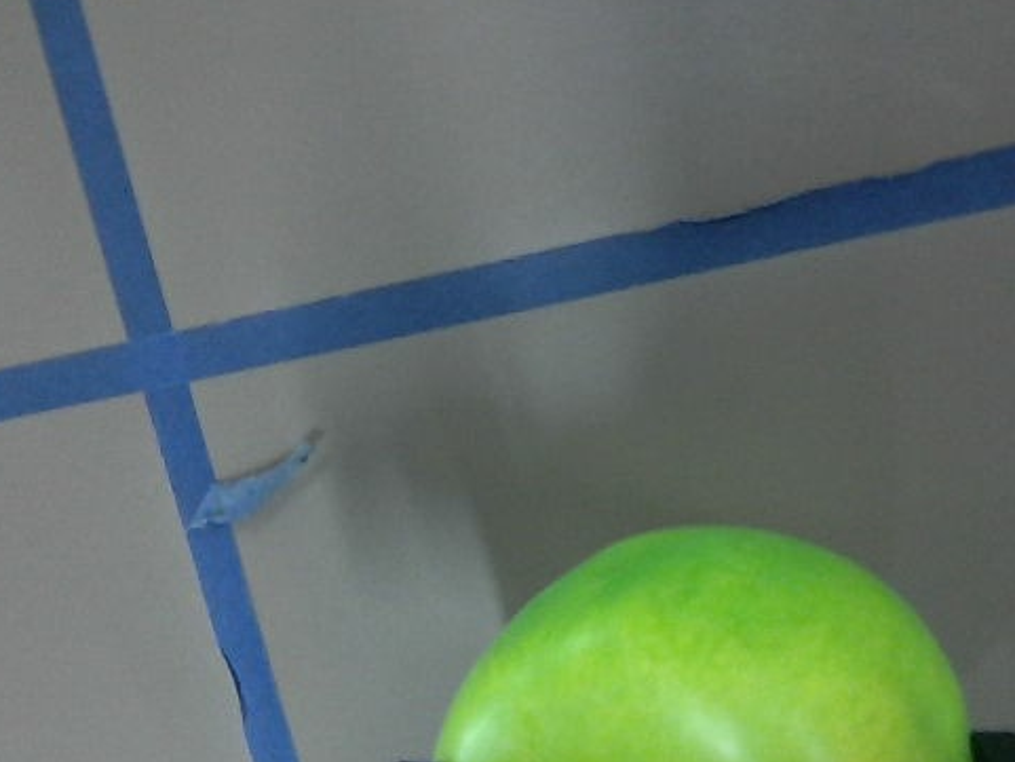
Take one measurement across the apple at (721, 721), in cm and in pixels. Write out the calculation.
Physical size ≈ 8.0 cm
Edges: (446, 721), (965, 721)
Size in pixels = 965 − 446 = 519 px
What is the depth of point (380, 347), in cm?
17.8
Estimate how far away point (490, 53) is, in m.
0.166
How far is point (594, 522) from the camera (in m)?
0.181
